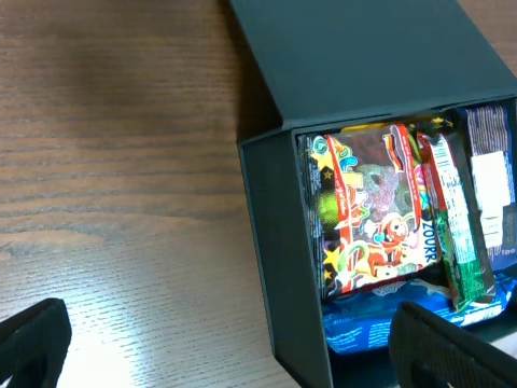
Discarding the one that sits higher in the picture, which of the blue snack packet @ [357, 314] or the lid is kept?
the blue snack packet
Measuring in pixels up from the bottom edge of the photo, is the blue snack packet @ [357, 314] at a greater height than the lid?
no
